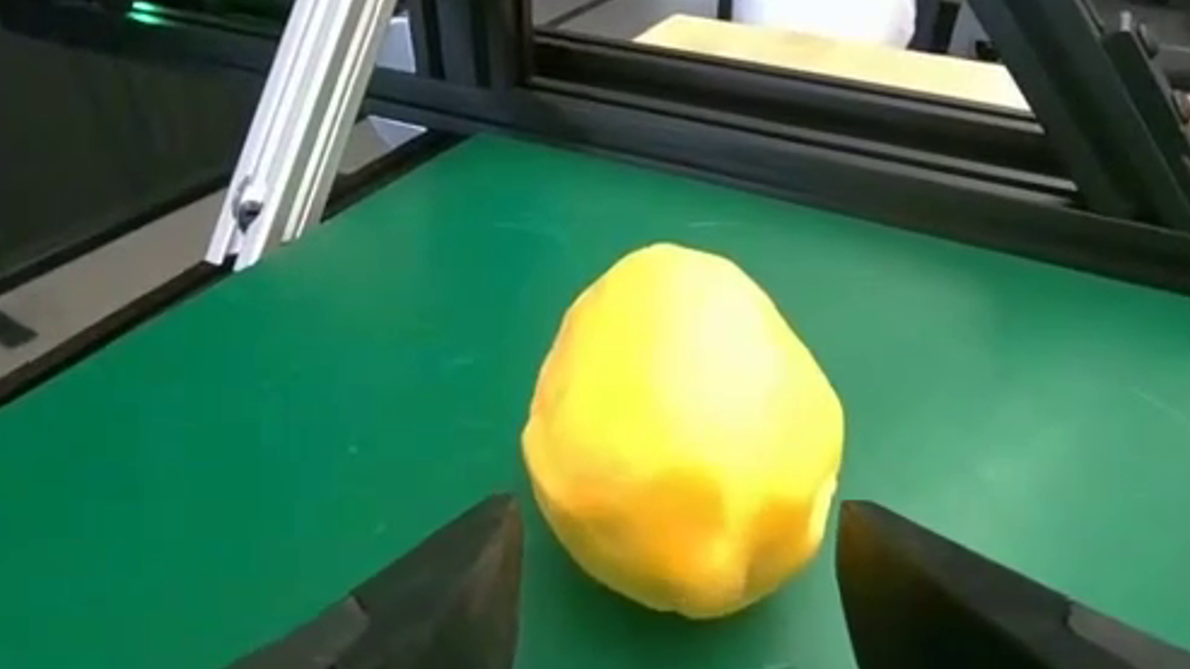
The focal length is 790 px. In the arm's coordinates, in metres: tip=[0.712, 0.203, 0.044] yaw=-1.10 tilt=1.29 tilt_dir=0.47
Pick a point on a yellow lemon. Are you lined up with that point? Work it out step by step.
Yellow lemon: pixel (684, 433)
Spot straight below the gripper: (688, 530)
Offset right in the picture: about 0.000 m
Offset up in the picture: about 0.006 m
Picture right, in the arm's axes = (cos(yaw), sin(yaw)) = (cos(-1.10), sin(-1.10)) = (0.454, -0.891)
Picture up, in the arm's axes = (-sin(yaw), cos(yaw)) = (0.891, 0.454)
Move = offset right * picture right + offset up * picture up = 0.000 * (0.454, -0.891) + 0.006 * (0.891, 0.454) = (0.005, 0.003) m
New position = tip + move = (0.712, 0.203) + (0.005, 0.003) = (0.717, 0.206) m
Distance to move = sqrt(0.005^2 + 0.003^2) = 0.006 m
Lined up (within 0.02 m)? 0.006 < 0.02, so yes
